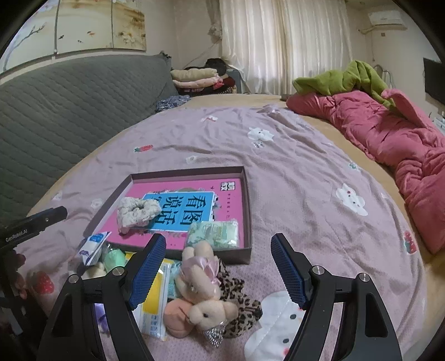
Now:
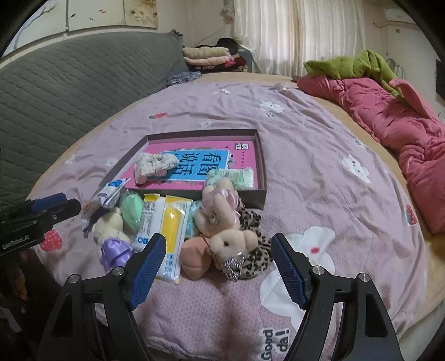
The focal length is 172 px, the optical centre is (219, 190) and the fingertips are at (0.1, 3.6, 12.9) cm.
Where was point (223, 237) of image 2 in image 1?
[202, 309]
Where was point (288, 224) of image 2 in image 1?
[275, 282]
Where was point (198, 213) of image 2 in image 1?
[179, 277]
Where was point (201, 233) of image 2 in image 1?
[183, 296]
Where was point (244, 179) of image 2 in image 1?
[227, 235]
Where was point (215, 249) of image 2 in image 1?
[194, 321]
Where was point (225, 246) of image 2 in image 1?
[205, 317]
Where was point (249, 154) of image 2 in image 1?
[236, 197]
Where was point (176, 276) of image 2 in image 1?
[162, 334]
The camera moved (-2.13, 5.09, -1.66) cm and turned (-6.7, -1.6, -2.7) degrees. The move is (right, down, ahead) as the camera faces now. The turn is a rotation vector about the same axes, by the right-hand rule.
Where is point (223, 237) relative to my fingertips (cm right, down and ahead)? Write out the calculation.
Same point in image 1: (202, 309)
Lens distortion: too large to triangulate
Depth ≈ 16.5 cm
Right of the camera = (x - centre x) * depth / focal length = (223 - 219) * 16.5 / 172 = 0.4 cm
Down from the camera = (y - centre y) * depth / focal length = (237 - 190) * 16.5 / 172 = 4.5 cm
Offset = (right, down, depth) - fingertips = (0.4, 4.5, 16.5) - (0.1, 3.6, 12.9) = (0.3, 0.9, 3.6) cm
Between the fingers? no
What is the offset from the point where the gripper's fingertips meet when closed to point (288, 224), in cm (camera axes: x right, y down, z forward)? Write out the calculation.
Same point in image 1: (275, 282)
Lens distortion: too large to triangulate
Depth ≈ 21.6 cm
Right of the camera ≈ 9.3 cm
Down from the camera ≈ 4.6 cm
Offset = (right, down, depth) - fingertips = (9.3, 4.6, 21.6) - (0.1, 3.6, 12.9) = (9.2, 1.0, 8.7) cm
Between the fingers? no
